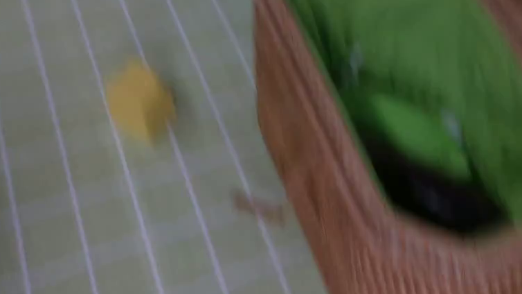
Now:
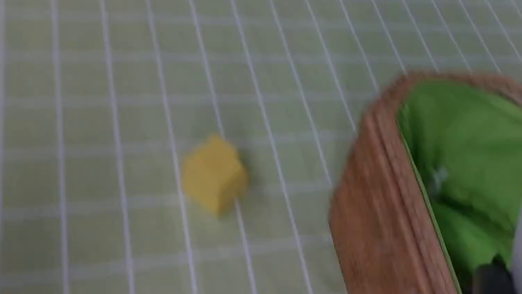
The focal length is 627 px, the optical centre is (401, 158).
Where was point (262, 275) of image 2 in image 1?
[201, 184]
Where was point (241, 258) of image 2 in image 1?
[179, 173]
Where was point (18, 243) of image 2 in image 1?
out of view
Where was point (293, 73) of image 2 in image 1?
[212, 2]
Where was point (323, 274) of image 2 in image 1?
[261, 175]
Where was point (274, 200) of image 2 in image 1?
[206, 118]
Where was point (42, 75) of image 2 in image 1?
out of view
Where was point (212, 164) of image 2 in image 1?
[132, 89]
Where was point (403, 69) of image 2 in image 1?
out of view
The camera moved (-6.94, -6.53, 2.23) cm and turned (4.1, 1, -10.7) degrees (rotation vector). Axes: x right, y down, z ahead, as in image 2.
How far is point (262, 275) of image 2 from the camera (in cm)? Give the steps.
Same point in image 1: (201, 184)
Lens distortion: small
Without the rotation = (201, 184) rotated by (-4.1, -1, 10.7) degrees = (183, 190)
Disparity in y = 190 - 275 = -85 px
Pixels from centre = 190 - 158 = 32 px
Depth = (focal length * move down - pixels from centre * move ahead) / disparity = (627 * (-6.53) - 32 * 2.23) / (-85) = (-4094.31 - 71.36) / (-85) = -4165.67 / (-85) = 49.0 cm
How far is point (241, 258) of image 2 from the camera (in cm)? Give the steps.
Same point in image 1: (179, 173)
Lens distortion: small
Without the rotation = (179, 173) rotated by (-4.1, -1, 10.7) degrees = (163, 175)
Disparity in y = 175 - 258 = -83 px
Pixels from centre = 175 - 158 = 17 px
Depth = (focal length * move down - pixels from centre * move ahead) / disparity = (627 * (-6.53) - 17 * 2.23) / (-83) = (-4094.31 - 37.91) / (-83) = -4132.22 / (-83) = 49.8 cm
